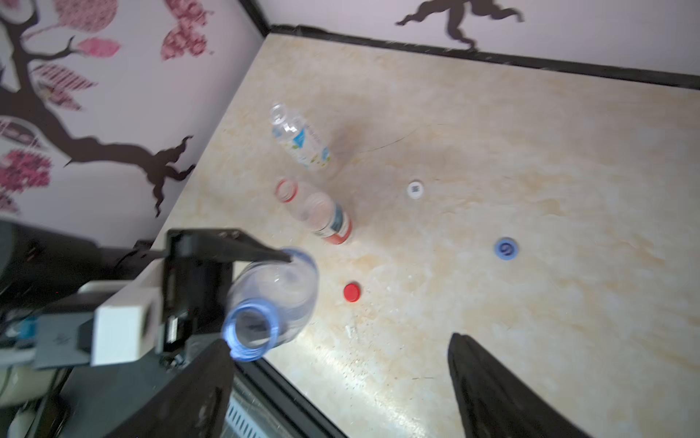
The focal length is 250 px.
**can u tell if the red cap at x=351, y=291 is left or right of gripper**
Right

**can u tell if the taller white-green-labelled bottle at x=292, y=131 is left or right of gripper**
Left

**Checking: how far is the taller white-green-labelled bottle at x=292, y=131 from my camera right now?**
39.6 centimetres

**Determine if the end effector, advanced 70 centimetres along its pointing direction, would still be short of the red cap at x=351, y=291.**
No

**wrist view, fingers at the taller white-green-labelled bottle at x=292, y=131, up or down?**
Up

